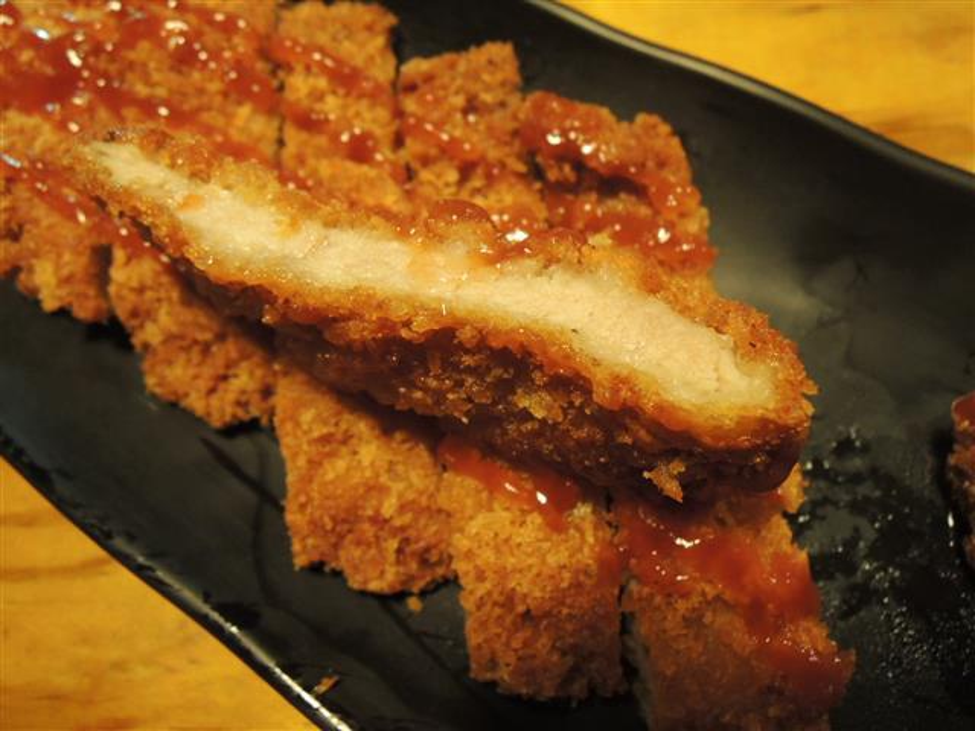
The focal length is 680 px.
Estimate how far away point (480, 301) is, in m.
0.116
